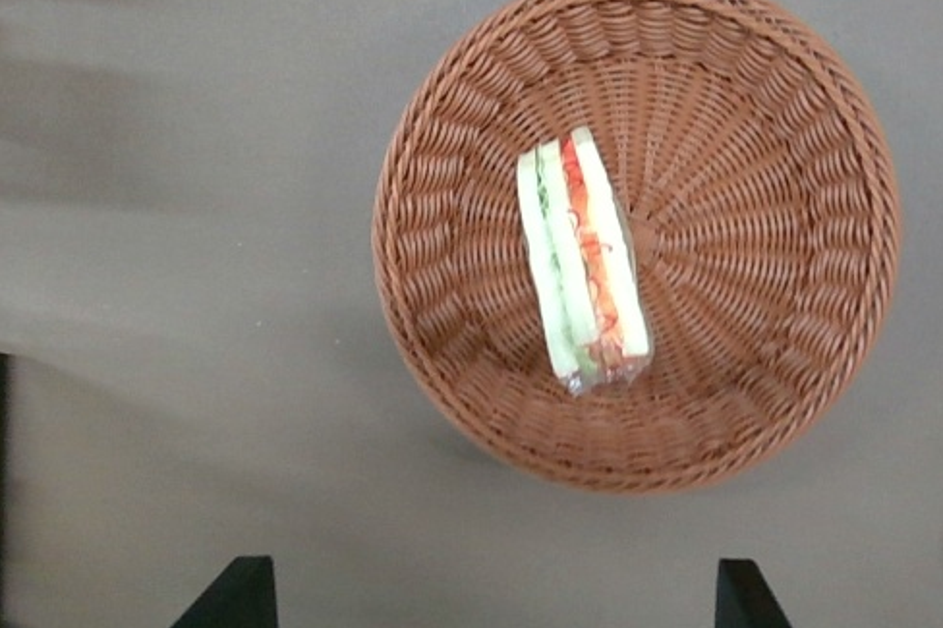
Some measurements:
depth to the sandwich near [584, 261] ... 15 inches
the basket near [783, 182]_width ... 11 inches
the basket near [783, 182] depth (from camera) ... 18 inches
